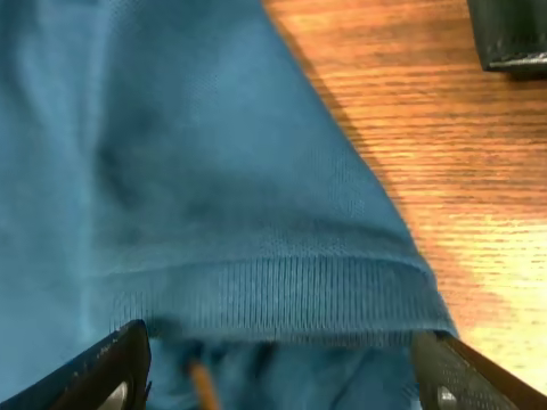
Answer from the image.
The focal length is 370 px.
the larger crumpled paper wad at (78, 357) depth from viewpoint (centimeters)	Larger crumpled paper wad not found
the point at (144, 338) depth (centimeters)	9
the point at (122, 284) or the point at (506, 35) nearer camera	point at (506, 35)
